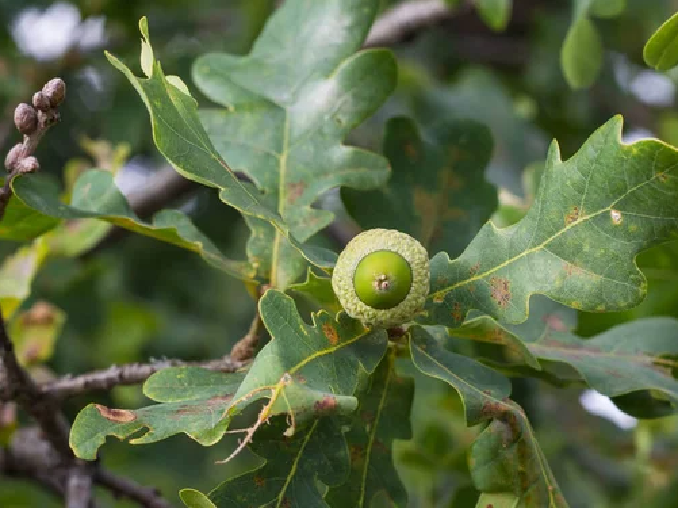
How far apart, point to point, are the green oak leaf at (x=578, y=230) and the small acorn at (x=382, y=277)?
About 3.5 cm apart.
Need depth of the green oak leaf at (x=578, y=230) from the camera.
The camera is 24.3 cm from the green oak leaf at (x=578, y=230).
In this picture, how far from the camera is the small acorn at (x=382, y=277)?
I'd say 23.8 cm.
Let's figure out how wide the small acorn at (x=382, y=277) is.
1.7 cm wide.
